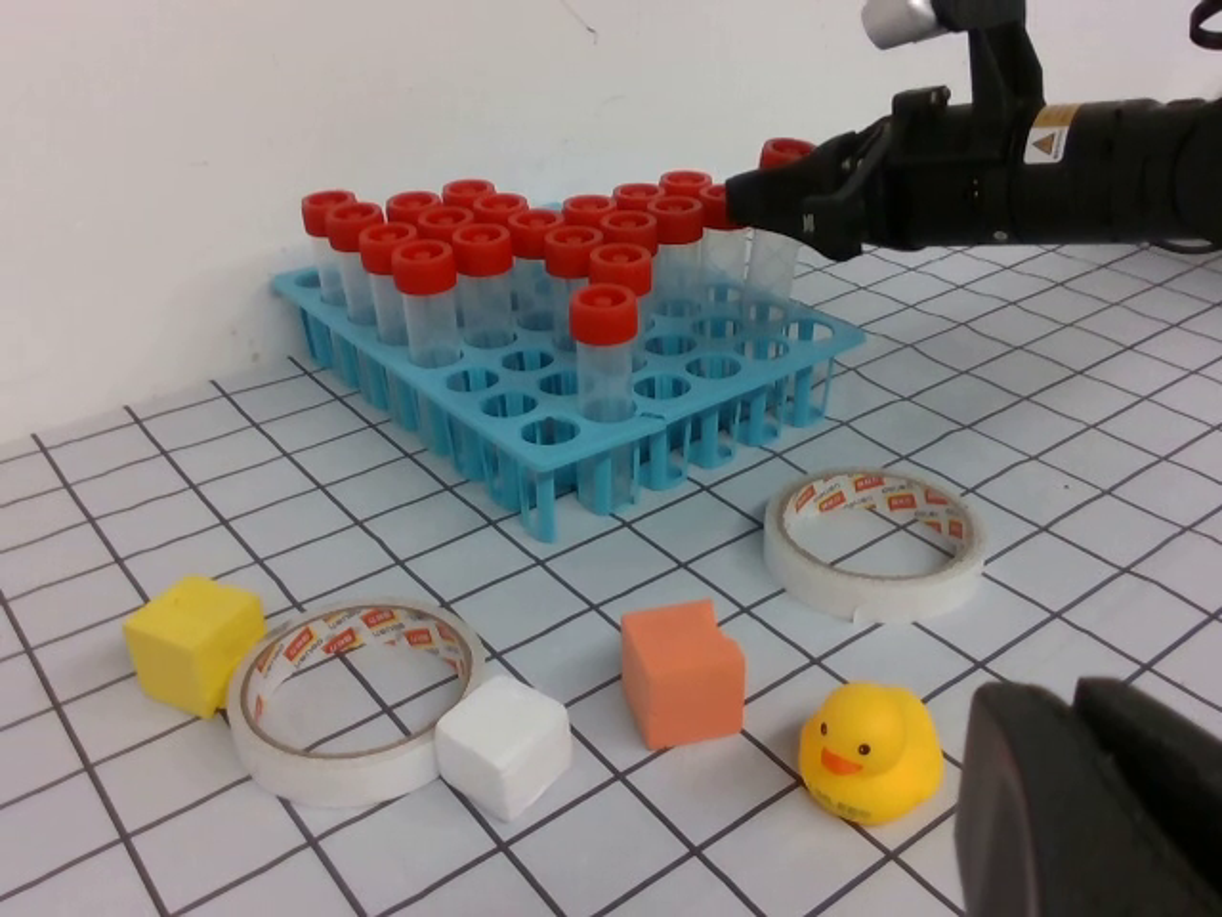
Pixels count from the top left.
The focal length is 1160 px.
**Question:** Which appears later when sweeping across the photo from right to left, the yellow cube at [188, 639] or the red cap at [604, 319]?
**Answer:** the yellow cube

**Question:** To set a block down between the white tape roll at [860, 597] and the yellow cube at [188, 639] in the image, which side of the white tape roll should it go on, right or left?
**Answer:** left

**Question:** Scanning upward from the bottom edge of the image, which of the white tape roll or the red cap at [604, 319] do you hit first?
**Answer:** the white tape roll

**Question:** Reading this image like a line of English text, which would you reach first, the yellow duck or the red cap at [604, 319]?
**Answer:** the red cap

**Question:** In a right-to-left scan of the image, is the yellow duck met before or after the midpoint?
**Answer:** before

